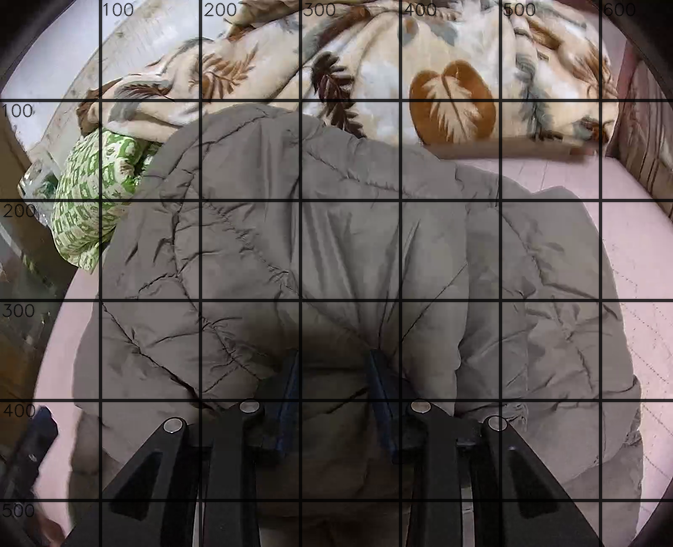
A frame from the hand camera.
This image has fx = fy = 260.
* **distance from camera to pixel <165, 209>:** 12.0 centimeters
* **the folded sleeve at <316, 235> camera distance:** 11.8 centimeters
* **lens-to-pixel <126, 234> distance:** 12.2 centimeters
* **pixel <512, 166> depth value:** 25.1 centimeters
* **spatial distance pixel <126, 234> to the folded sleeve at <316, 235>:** 12.2 centimeters
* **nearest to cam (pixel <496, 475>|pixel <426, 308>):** Pixel <496, 475>
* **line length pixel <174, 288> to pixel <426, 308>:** 11.6 centimeters
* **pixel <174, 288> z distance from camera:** 11.1 centimeters
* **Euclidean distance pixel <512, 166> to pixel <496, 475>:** 35.6 centimeters
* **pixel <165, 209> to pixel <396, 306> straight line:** 13.3 centimeters
